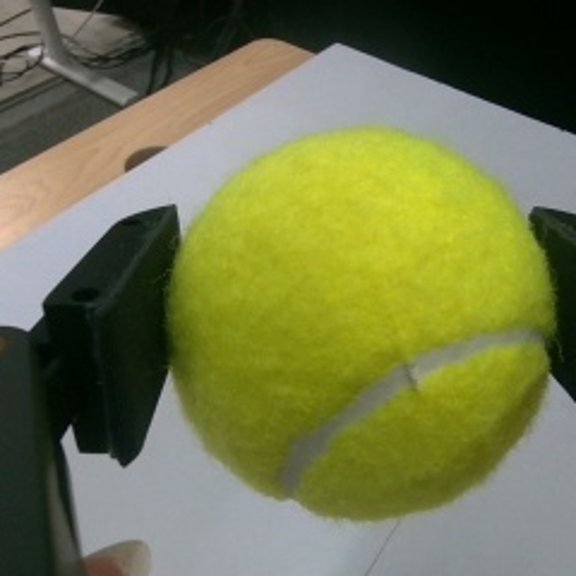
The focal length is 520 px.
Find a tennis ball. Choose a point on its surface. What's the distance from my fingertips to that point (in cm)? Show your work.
Where the fingertips would meet: at (341, 265), depth ≈ 10.8 cm
Tennis ball: at (358, 298), depth ≈ 5.7 cm
Ahead = object depth - fingertip depth = 5.7 - 10.8 = -5.1 cm
Right of the fingertips ≈ 0.0 cm
Down from the fingertips ≈ 0.6 cm
Total distance = √(ahead² + right² + down²) = √((-5.1)² + 0.0² + 0.6²) = 5.1 cm
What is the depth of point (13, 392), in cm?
6.2
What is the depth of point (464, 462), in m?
0.07
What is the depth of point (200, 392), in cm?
6.9
